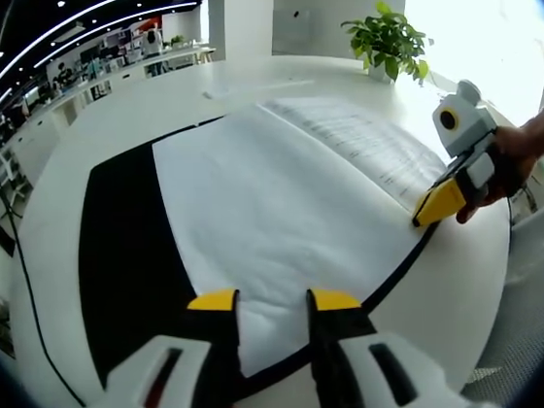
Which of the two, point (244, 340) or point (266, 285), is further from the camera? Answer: point (266, 285)
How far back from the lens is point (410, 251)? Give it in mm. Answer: approx. 139 mm
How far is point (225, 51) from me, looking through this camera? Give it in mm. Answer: approx. 2063 mm
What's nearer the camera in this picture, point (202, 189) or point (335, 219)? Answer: point (335, 219)
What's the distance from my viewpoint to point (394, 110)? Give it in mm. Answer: approx. 385 mm
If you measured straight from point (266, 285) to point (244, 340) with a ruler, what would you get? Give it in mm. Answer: approx. 40 mm
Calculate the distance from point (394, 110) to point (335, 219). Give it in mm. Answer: approx. 401 mm
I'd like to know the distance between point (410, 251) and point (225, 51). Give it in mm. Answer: approx. 2874 mm
